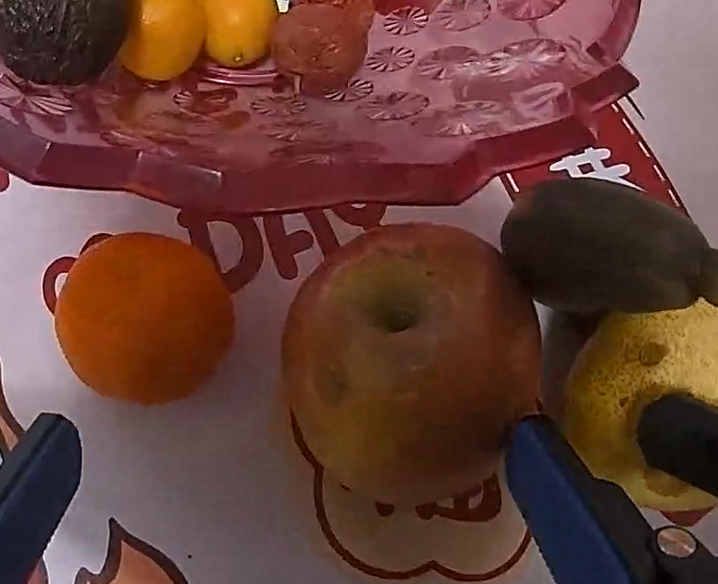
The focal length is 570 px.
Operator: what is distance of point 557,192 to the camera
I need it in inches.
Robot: Approx. 4.3 in
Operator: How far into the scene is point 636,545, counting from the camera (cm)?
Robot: Approx. 7.4 cm
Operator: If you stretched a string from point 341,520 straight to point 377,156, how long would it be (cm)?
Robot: Approx. 9.9 cm
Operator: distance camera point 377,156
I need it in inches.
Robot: Approx. 4.7 in
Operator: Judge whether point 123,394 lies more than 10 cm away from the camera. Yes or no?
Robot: Yes
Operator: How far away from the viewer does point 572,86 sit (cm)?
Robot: Approx. 14.4 cm
